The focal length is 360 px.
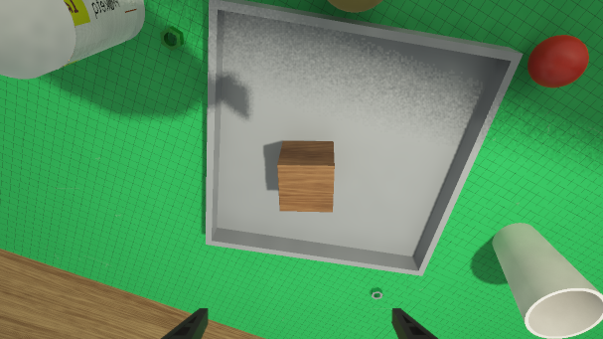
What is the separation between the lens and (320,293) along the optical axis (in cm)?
45.6

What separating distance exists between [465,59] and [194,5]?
0.749ft

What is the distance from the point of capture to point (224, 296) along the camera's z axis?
468mm

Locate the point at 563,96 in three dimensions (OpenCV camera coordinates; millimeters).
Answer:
(231, -64, 314)

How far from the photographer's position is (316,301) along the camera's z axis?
0.464 metres

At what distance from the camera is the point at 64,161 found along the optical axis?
377mm

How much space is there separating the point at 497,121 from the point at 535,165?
67 mm

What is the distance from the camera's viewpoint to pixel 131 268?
452 mm

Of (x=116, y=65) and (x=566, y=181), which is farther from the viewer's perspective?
(x=566, y=181)

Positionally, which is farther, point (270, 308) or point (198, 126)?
point (270, 308)

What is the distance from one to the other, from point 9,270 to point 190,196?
1972 millimetres

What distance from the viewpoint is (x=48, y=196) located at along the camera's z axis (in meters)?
0.401

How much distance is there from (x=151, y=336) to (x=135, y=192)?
1.946 meters

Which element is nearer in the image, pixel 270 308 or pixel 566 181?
pixel 566 181

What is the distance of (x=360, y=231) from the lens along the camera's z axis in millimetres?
398

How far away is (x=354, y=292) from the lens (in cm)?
45.2

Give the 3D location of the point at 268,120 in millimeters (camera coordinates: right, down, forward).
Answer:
(-31, -46, 338)
